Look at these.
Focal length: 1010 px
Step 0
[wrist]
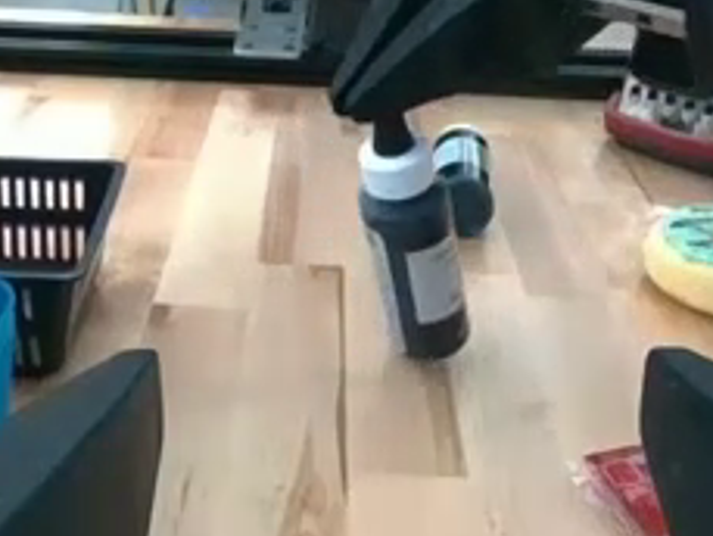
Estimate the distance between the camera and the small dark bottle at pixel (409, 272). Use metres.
0.395m.
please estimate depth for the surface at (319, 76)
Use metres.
0.748m.
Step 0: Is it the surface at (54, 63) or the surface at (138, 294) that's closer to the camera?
The surface at (138, 294).
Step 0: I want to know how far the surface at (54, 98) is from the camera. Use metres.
0.690m.
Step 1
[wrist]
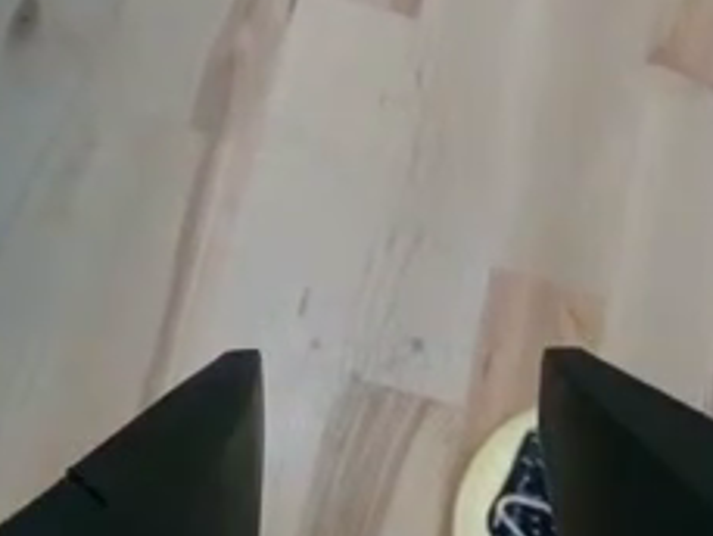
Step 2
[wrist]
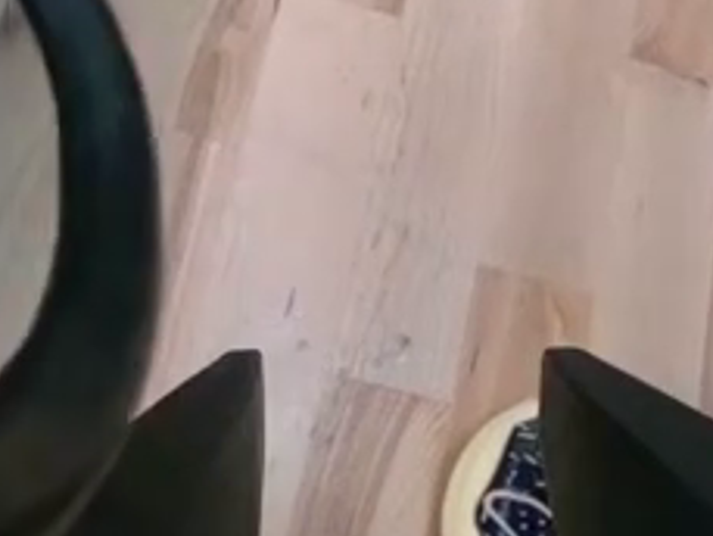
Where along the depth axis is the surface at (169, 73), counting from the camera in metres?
0.333m.
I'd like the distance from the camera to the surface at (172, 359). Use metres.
0.316m.
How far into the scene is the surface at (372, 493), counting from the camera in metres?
0.323m.
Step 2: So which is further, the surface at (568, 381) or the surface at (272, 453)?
The surface at (272, 453).
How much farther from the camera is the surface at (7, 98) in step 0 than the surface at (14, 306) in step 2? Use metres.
0.377m.
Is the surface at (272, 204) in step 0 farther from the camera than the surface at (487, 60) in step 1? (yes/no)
Yes.
